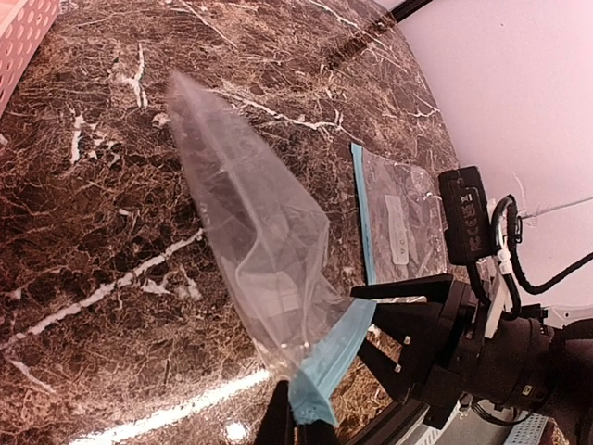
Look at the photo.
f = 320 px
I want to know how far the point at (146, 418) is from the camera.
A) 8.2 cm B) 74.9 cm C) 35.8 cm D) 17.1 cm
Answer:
D
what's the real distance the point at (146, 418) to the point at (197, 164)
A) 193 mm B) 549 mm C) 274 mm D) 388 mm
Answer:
A
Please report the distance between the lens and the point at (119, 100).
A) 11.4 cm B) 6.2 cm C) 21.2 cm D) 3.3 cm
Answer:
C
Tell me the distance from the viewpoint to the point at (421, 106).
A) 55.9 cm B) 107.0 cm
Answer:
A
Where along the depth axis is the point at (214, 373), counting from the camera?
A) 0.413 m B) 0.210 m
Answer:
B
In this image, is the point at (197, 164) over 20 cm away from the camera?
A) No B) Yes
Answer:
B
